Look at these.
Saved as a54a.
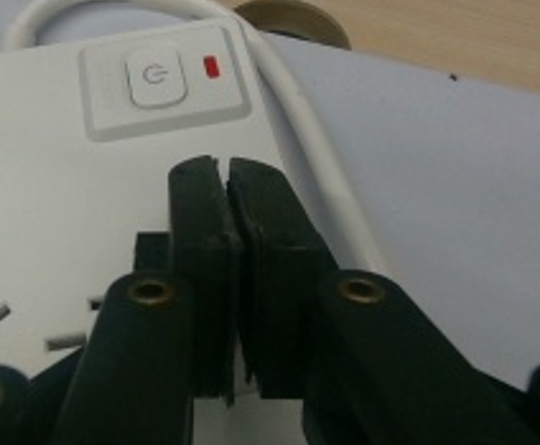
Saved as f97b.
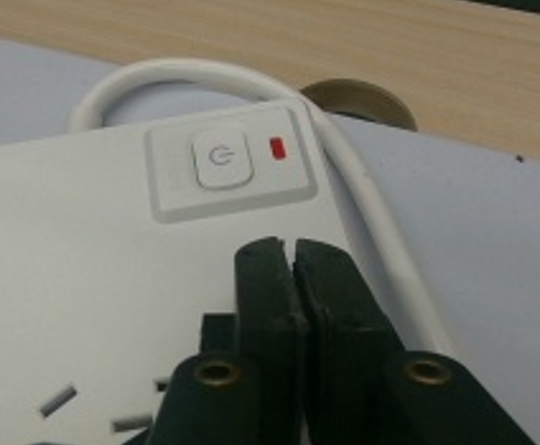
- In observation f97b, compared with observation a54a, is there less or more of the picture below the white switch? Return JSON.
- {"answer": "less"}
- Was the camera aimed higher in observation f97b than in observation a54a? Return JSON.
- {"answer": "yes"}
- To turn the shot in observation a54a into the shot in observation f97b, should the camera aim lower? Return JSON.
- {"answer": "no"}
